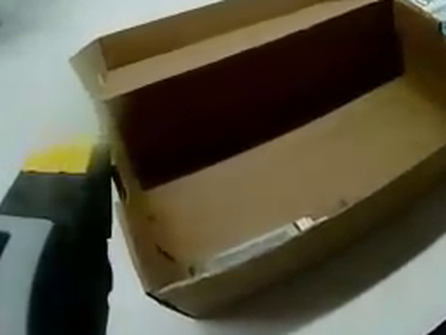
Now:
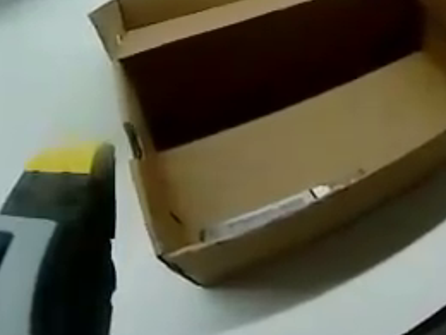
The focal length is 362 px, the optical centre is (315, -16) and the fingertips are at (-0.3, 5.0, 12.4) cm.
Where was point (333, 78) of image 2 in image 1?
[316, 108]
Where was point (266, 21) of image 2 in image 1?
[246, 57]
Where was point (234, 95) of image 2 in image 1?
[217, 131]
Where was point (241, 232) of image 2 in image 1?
[226, 267]
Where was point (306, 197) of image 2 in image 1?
[290, 230]
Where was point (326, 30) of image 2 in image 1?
[304, 62]
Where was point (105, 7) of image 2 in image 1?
[86, 49]
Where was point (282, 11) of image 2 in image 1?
[260, 46]
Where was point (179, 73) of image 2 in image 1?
[162, 111]
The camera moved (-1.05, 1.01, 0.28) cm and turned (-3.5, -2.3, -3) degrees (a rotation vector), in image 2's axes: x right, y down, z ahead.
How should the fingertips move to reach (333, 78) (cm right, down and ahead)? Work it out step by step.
Match in image 1: (316, 108)
Lens distortion: too large to triangulate
Depth by eye: about 34.1 cm
Right of the camera: about 1.8 cm
Down from the camera: about 9.0 cm
Offset = (right, down, depth) - fingertips = (1.8, 9.0, 34.1) - (-0.3, 5.0, 12.4) = (2.1, 4.0, 21.7) cm
If I closed now, would that point be between the fingertips? no
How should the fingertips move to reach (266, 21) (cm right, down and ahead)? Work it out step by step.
Match in image 1: (246, 57)
Lens distortion: too large to triangulate
Depth by eye: about 28.6 cm
Right of the camera = (x - centre x) * depth / focal length = (266 - 315) * 28.6 / 362 = -3.9 cm
Down from the camera = (y - centre y) * depth / focal length = (21 - (-16)) * 28.6 / 362 = 2.9 cm
Offset = (right, down, depth) - fingertips = (-3.9, 2.9, 28.6) - (-0.3, 5.0, 12.4) = (-3.6, -2.1, 16.2) cm
If I closed now, would that point be between the fingertips? no
